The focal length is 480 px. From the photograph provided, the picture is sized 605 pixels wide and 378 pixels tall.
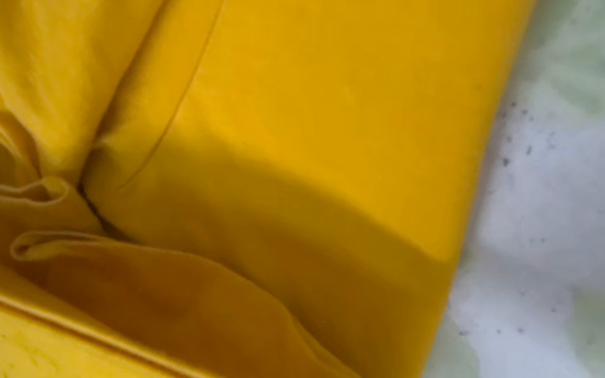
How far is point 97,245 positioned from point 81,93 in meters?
0.043

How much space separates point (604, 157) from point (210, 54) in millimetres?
96

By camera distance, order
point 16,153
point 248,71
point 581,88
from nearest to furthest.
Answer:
1. point 581,88
2. point 248,71
3. point 16,153

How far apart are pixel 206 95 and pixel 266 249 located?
0.136ft

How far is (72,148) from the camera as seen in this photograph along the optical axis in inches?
5.43

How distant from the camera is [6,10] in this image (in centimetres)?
13.1

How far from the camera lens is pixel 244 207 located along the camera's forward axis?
0.436 feet

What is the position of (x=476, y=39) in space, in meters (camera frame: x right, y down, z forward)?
(0.037, -0.029, 0.098)

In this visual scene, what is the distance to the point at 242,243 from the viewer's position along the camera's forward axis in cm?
13.6

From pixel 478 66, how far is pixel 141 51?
0.284ft

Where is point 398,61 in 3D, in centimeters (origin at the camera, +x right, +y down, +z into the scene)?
(2.2, -2.6, 10.5)

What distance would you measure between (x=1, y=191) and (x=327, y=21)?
0.357ft

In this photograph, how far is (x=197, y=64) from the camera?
127 millimetres

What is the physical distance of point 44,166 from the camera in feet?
0.477

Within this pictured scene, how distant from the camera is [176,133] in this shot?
136 mm

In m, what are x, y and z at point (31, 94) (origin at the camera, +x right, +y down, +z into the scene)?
(-0.069, -0.023, 0.133)

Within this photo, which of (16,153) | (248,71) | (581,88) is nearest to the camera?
(581,88)

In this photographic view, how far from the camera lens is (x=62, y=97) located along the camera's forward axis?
0.427 ft

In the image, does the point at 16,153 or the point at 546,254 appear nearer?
the point at 546,254

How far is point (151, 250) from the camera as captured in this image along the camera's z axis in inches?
5.70

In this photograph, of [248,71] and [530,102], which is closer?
[530,102]

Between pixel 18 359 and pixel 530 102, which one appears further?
pixel 18 359

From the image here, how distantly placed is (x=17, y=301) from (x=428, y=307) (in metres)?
0.110
